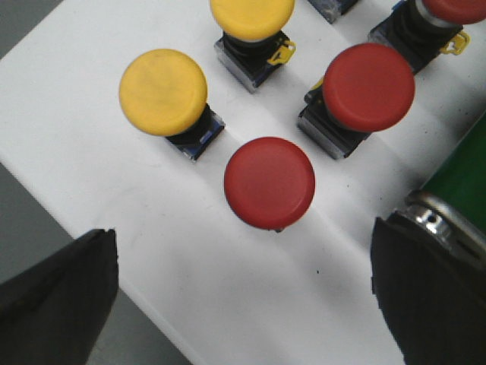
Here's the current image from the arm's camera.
The physical width of the yellow button at pixel x=162, y=85 comes out to 3.7 cm.
The breadth of the red button at pixel x=269, y=174 is about 3.8 cm.
A straight line from the red button at pixel x=269, y=174 to the yellow button at pixel x=162, y=85 would be 5.9 cm long.
